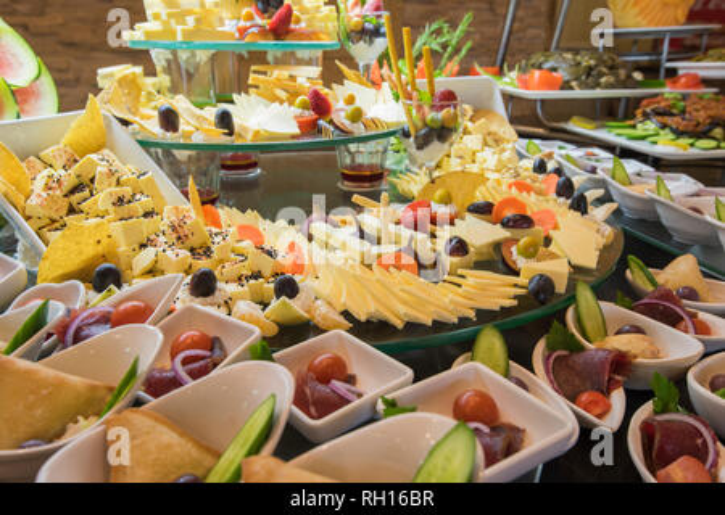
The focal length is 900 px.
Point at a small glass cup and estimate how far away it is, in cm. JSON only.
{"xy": [430, 131], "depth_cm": 78.7}
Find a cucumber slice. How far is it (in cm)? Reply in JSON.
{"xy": [245, 443], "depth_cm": 38.4}
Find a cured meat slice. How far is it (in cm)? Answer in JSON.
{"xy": [590, 372], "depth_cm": 50.0}
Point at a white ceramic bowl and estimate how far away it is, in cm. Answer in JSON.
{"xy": [189, 414], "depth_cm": 42.0}
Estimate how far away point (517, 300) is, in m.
0.57
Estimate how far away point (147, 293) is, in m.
0.51
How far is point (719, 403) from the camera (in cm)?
46.8
